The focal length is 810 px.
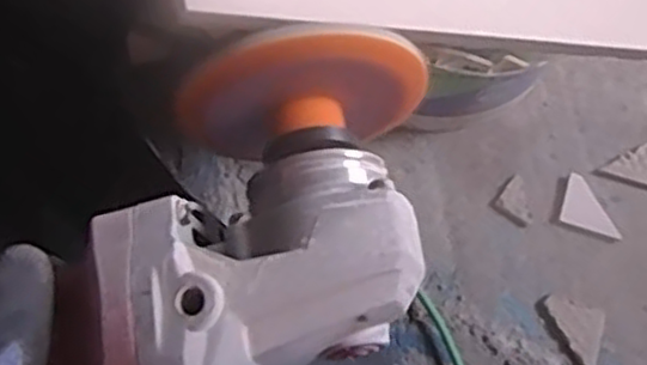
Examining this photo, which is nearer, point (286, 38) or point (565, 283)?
point (286, 38)

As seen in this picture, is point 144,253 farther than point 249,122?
No

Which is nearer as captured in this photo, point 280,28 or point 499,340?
point 280,28

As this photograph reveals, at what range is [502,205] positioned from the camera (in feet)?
2.489

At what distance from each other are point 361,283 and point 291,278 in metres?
0.018

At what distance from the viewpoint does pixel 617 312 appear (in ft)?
2.368

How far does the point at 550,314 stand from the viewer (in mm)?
721

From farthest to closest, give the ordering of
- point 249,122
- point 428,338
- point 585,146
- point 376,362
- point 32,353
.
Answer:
point 585,146
point 428,338
point 376,362
point 249,122
point 32,353

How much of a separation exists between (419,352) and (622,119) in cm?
31.3

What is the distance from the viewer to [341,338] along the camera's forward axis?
0.734ft

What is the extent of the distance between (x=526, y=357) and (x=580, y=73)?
11.74 inches

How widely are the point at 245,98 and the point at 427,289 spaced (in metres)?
0.511

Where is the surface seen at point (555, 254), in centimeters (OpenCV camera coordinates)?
(21.2, 6.5, 74.3)

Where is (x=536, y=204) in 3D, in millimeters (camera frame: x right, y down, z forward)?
(200, 20, 761)

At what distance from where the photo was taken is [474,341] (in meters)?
0.709

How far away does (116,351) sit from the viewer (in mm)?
200

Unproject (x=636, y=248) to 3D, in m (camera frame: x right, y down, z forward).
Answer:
(0.289, 0.061, 0.749)

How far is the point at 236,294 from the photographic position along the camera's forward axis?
0.204 metres

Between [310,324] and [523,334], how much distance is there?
54.4 cm

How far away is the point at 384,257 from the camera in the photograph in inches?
8.27

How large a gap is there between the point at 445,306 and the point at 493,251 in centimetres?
7.0

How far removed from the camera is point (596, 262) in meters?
0.740

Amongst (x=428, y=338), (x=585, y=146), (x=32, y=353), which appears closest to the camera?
(x=32, y=353)
